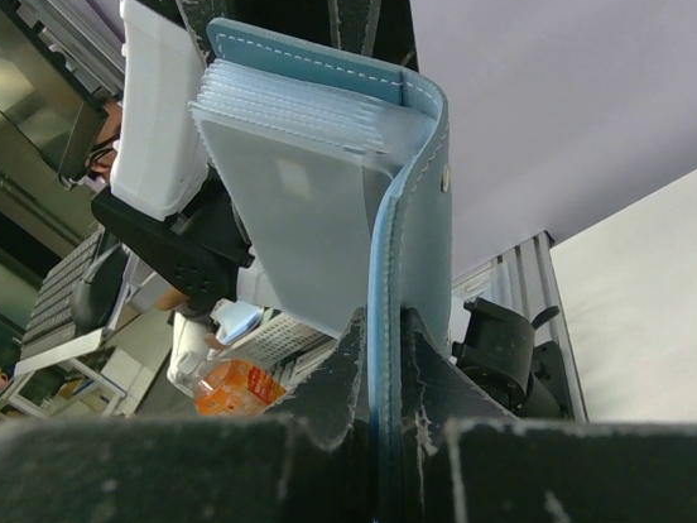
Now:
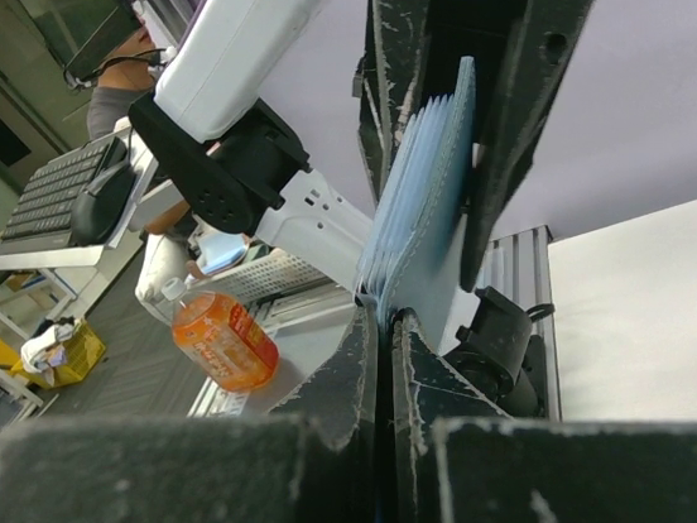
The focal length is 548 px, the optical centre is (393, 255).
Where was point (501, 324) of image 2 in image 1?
[498, 332]
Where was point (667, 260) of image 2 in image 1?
[669, 239]
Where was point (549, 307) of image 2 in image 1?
[554, 309]
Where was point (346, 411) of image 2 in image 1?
on the gripper
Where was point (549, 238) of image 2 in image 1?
[551, 242]
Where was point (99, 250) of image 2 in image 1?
[98, 334]
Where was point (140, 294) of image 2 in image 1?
[172, 377]
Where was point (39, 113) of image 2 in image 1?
[68, 225]
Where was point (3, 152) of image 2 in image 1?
[40, 267]
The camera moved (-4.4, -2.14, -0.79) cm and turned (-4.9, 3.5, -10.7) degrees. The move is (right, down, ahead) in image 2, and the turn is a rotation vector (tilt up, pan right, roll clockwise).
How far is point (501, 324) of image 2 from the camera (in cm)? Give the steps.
Match in image 1: (498, 332)
Lens distortion: small
Without the rotation = (498, 332) rotated by (4.9, -3.5, 10.7) degrees = (452, 299)
Shift in x = 452 - 501 = -49 px
Pixels from centre = 452 - 393 = 59 px
Depth = (focal length * move right - pixels from centre * move ahead) / shift = (548 * (-4.4) - 59 * (-0.79)) / (-49) = (-2411.2 - (-46.61)) / (-49) = -2364.59 / (-49) = 48.3 cm
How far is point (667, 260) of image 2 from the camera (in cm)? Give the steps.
Match in image 1: (669, 239)
Lens distortion: small
Without the rotation = (669, 239) rotated by (4.9, -3.5, 10.7) degrees = (631, 241)
Shift in x = 631 - 667 = -36 px
Pixels from centre = 631 - 393 = 238 px
Depth = (focal length * move right - pixels from centre * move ahead) / shift = (548 * (-4.4) - 238 * (-0.79)) / (-36) = (-2411.2 - (-188.02)) / (-36) = -2223.18 / (-36) = 61.8 cm
